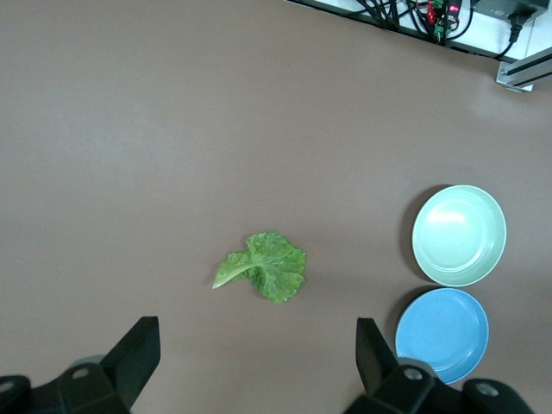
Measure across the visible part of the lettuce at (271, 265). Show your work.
Actual size ≈ 14.2 cm
Endpoints: (227, 256), (303, 273)
Size in the image = √((303 - 227)² + (273 - 256)²) = 78 px
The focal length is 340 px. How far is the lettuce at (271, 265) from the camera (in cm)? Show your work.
Depth = focal length × actual size / size in the image = 340 × 14.2 / 78 = 61.9 cm
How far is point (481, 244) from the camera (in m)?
0.667
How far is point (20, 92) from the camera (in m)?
0.546
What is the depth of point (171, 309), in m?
0.604
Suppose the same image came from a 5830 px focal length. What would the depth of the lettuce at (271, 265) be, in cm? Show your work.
Depth = focal length × actual size / size in the image = 5830 × 14.2 / 78 = 1061.4 cm
